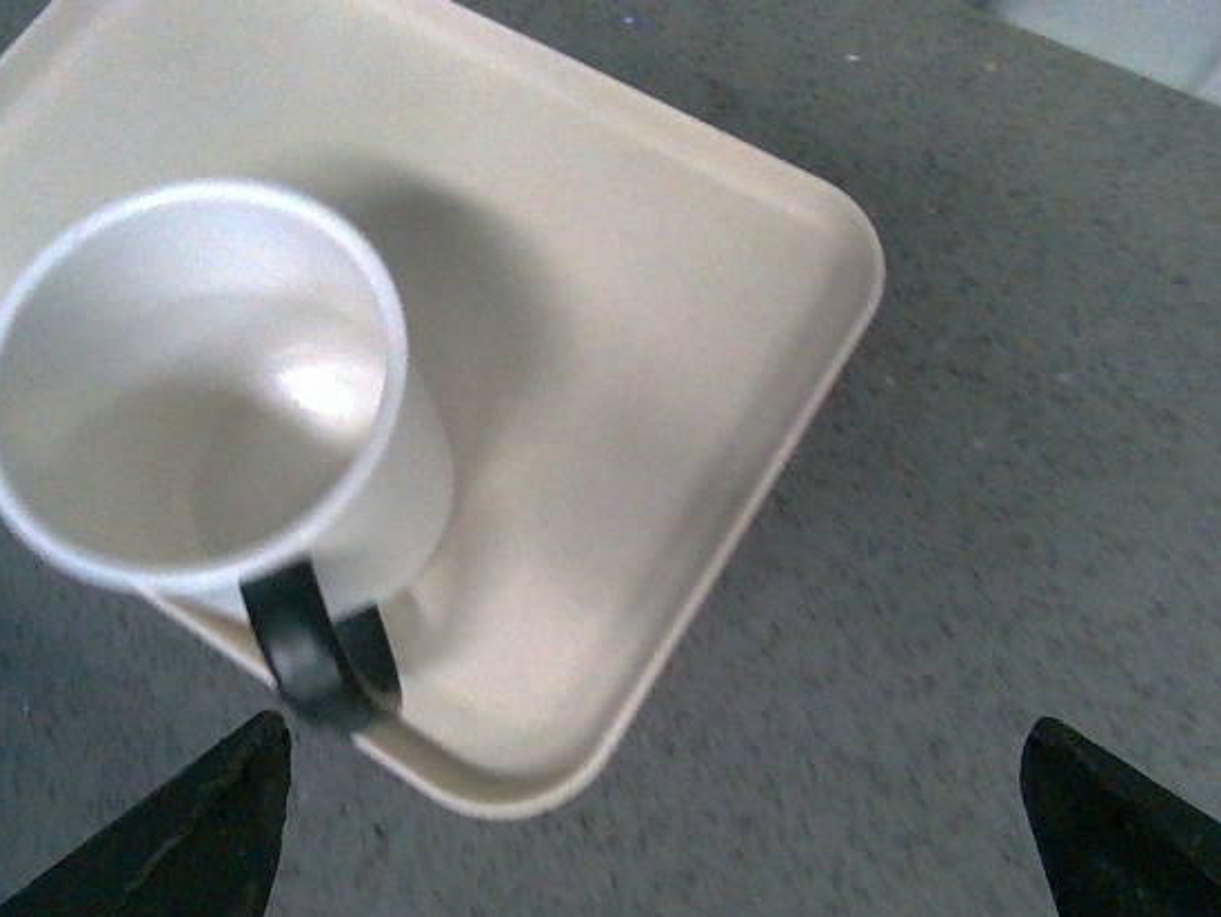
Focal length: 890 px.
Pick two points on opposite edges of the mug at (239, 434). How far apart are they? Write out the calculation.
Real size ≈ 8.8 cm
Opposite edges: (146, 592), (359, 233)
Size in pixels = √((359 − 146)² + (592 − 233)²) = 417 px
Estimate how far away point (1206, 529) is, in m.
0.258
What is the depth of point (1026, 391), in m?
0.273
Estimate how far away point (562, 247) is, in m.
0.291
